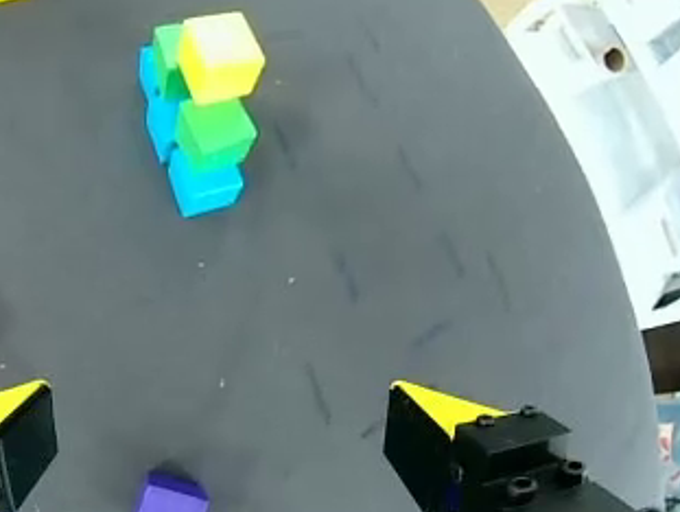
camera depth of pixel (x=547, y=303):
35 centimetres.
depth of pixel (x=180, y=379):
22 centimetres.
closer one (pixel (x=348, y=366), pixel (x=226, y=33)):
Pixel (x=226, y=33).
pixel (x=182, y=298) / pixel (x=547, y=303) distance:
28 centimetres.
pixel (x=528, y=386) or pixel (x=182, y=298) farther away:
Pixel (x=528, y=386).
